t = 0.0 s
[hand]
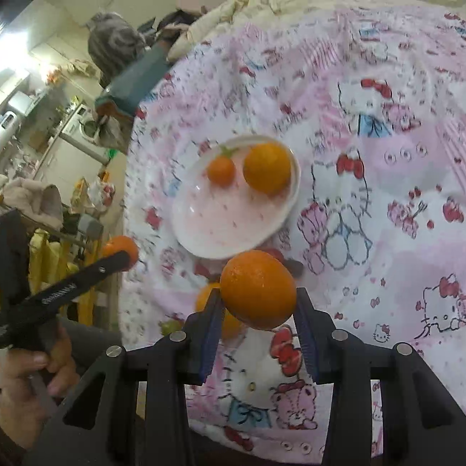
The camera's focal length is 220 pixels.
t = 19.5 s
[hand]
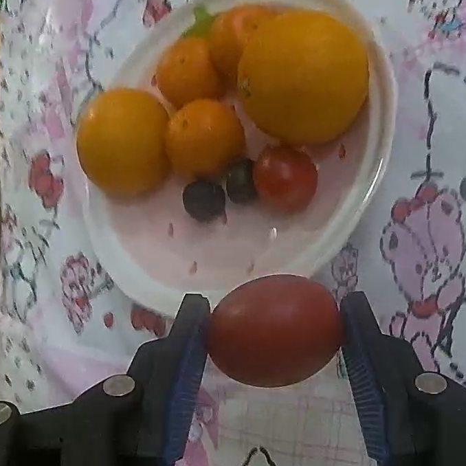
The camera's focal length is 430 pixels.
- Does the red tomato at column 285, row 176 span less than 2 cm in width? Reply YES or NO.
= NO
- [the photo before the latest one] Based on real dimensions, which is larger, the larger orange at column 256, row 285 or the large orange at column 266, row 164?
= large orange
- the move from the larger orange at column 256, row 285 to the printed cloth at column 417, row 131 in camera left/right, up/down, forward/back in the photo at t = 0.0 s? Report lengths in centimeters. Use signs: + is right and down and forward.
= (19.9, -15.4, 10.1)
